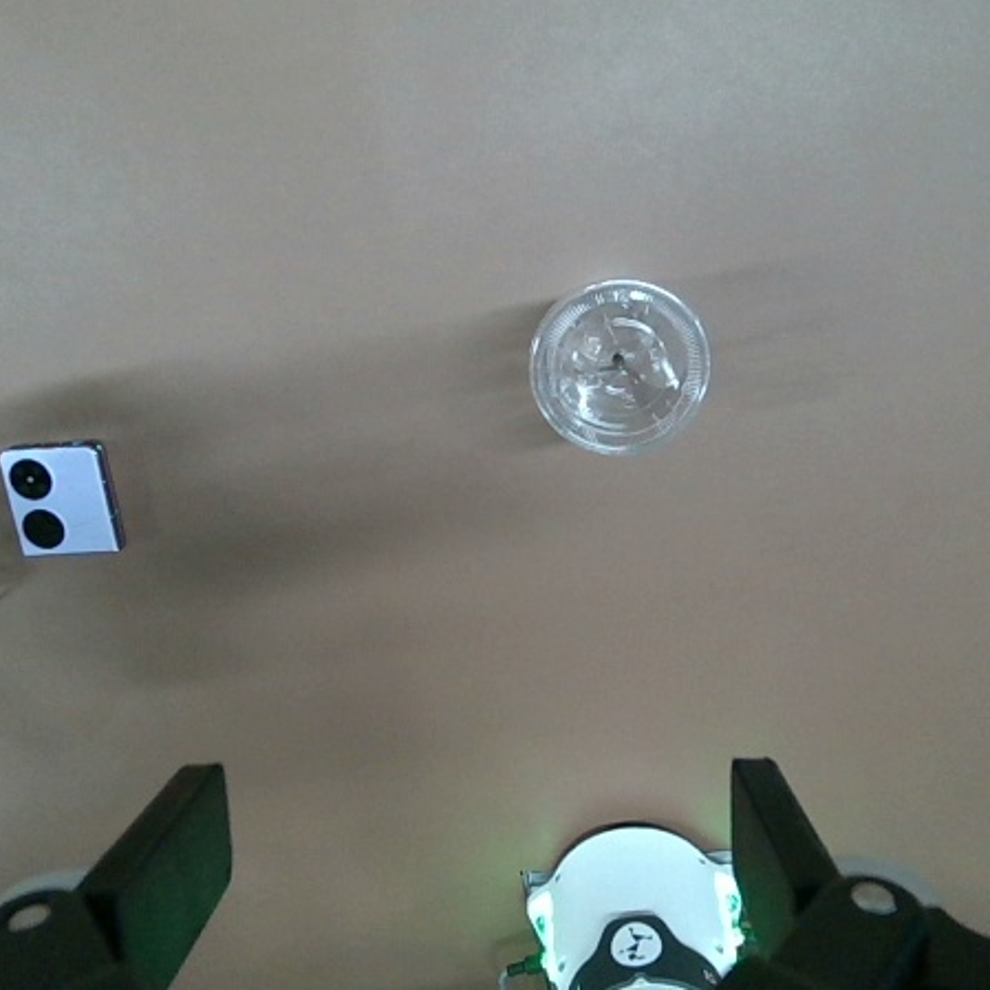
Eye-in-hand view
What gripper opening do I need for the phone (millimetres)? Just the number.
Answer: 79
